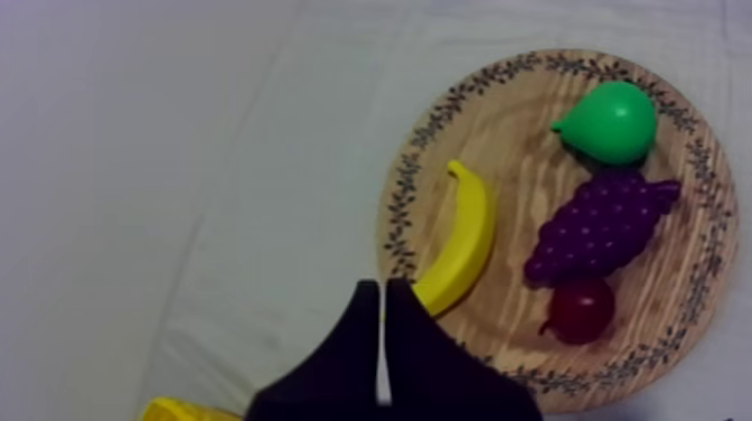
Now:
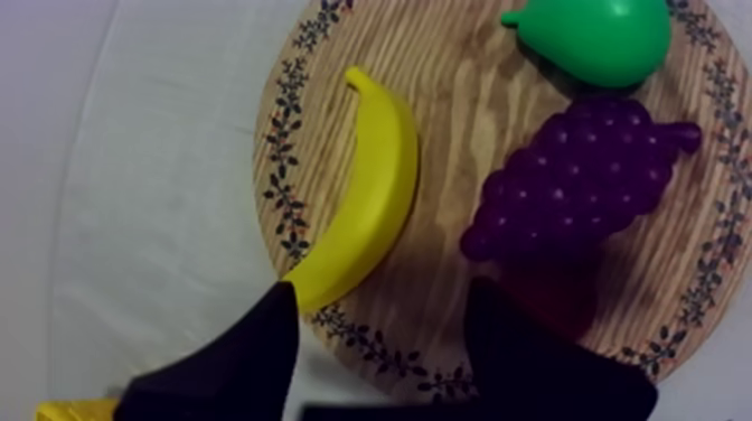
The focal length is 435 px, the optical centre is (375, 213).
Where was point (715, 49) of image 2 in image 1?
[695, 131]
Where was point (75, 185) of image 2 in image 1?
[208, 239]
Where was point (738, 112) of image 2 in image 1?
[712, 172]
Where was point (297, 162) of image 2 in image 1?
[411, 224]
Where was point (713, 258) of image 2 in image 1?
[701, 274]
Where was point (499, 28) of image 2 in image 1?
[549, 133]
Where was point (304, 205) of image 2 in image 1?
[414, 254]
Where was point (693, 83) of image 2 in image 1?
[679, 156]
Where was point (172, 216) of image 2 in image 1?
[303, 265]
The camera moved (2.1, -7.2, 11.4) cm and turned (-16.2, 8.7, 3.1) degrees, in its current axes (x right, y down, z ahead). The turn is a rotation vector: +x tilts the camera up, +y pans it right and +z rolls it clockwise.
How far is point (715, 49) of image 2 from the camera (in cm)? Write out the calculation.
Match in image 1: (695, 131)
Lens distortion: too large to triangulate
Depth ≈ 18.6 cm
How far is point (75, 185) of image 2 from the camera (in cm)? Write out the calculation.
Match in image 1: (208, 239)
Lens distortion: too large to triangulate
Depth ≈ 39.5 cm
